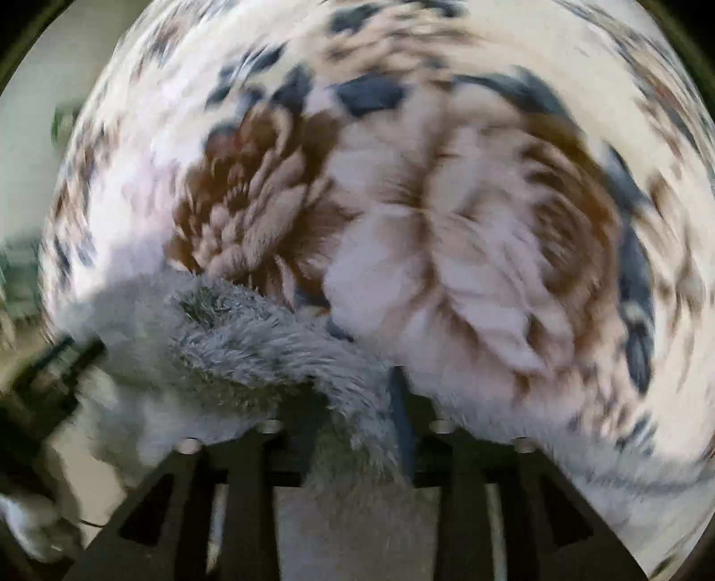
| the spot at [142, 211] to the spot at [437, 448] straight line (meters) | 0.303 |
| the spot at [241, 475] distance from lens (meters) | 0.055 |
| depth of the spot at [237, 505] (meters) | 0.045 |
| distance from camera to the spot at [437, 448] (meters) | 0.072 |
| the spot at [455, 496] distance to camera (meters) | 0.049 |
